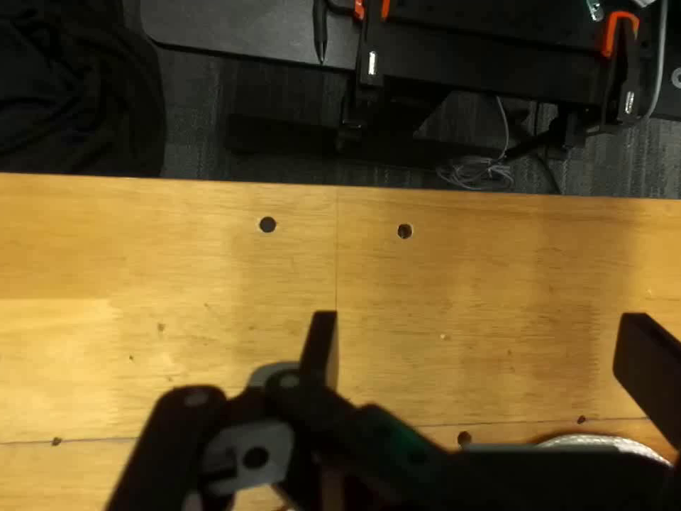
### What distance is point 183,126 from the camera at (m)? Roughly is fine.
around 1.19 meters

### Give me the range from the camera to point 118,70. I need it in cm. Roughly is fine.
around 115 centimeters

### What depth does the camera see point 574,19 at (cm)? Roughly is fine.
around 45 centimeters

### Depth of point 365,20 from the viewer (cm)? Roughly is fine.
around 43 centimeters

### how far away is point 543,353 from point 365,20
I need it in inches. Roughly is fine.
around 12 inches

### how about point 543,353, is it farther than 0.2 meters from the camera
yes

